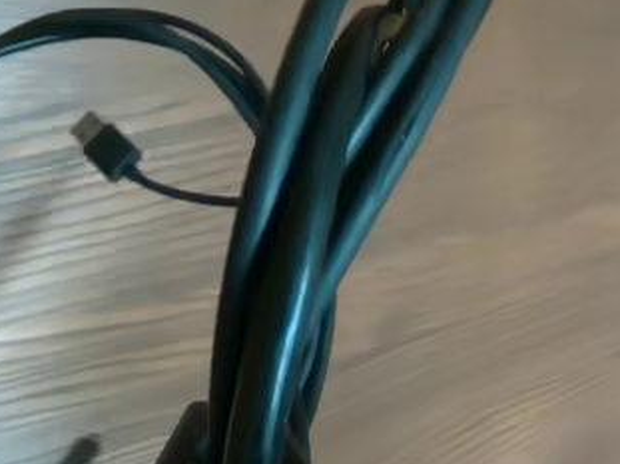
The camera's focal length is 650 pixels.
<question>how much behind the spot at <122, 245> is the spot at <437, 357>
Measure in cm. A rough figure will do.</question>
<answer>19</answer>
<question>How far does the camera sit from the small black plug at <106, 146>? Measure in cm. A rough figure will do.</question>
<answer>35</answer>
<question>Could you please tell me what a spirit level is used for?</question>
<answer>A spirit level is used to check whether a surface is perfectly horizontal or vertical.</answer>
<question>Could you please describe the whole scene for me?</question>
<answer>A bundle of dark cables runs from the top of the view to the bottom, close to the camera. To the left, a thin cable ends in a USB plug, and another loop of cable curves above it. Behind them is a pale, brownish-grey surface with a wood-like grain.</answer>
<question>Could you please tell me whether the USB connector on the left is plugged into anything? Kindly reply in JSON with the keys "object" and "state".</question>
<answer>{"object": "USB connector", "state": "unplugged"}</answer>
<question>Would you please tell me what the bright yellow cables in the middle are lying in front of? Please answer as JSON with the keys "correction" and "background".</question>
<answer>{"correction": "The cables in the middle are dark, bluish-black, not bright yellow.", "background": "a pale surface with a wood-like grain"}</answer>
<question>What depth does the camera see the spot at <228, 351> at? Measure in cm. A rough figure will do.</question>
<answer>8</answer>
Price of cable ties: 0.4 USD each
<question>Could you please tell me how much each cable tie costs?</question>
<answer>Each cable tie costs 0.4 USD.</answer>
<question>From the camera's viewpoint, is the spot at <311, 94> closer in than the spot at <196, 104>? True or false?</question>
<answer>True</answer>
